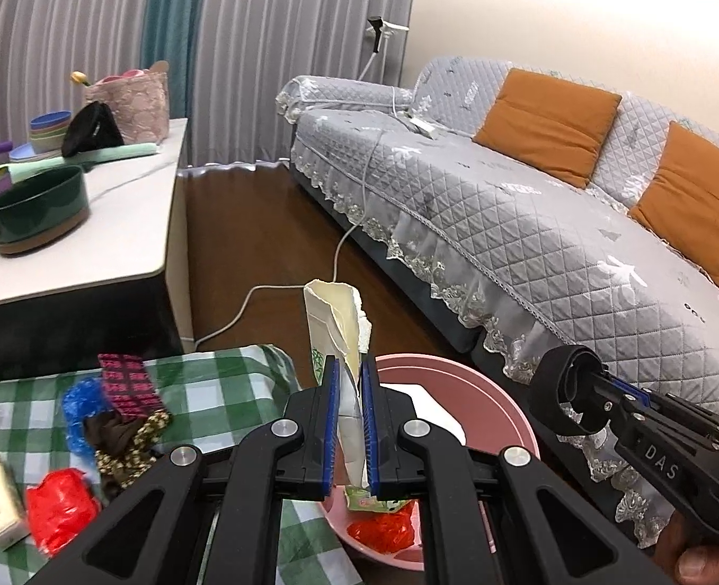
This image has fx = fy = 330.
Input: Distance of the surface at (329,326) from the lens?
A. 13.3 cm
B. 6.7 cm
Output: A
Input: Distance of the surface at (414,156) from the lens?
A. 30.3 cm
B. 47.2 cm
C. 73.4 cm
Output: C
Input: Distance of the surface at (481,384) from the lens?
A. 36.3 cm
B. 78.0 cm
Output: A
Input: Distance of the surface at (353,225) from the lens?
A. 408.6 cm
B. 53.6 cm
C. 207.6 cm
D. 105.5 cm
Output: D
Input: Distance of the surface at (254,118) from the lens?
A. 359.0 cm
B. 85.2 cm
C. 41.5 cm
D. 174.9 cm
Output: D
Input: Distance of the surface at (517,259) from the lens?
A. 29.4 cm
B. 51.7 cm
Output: B
